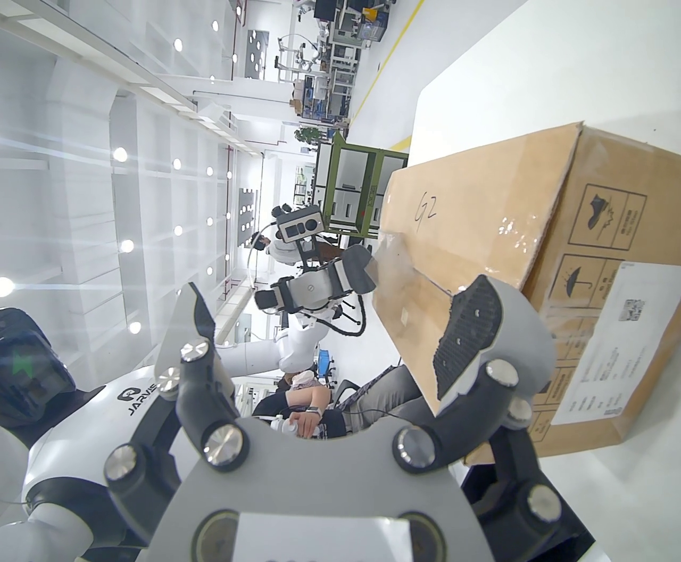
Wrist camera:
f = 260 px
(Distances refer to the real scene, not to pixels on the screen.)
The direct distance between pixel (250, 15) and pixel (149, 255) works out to two hundred thirty-four inches.
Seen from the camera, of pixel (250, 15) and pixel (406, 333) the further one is pixel (250, 15).
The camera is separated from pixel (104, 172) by one hundred forty-eight inches.
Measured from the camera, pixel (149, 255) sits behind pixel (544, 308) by one hundred eighty inches.
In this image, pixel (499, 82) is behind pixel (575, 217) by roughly ten inches.
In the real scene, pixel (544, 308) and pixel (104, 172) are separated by two hundred sixteen inches, point to point.
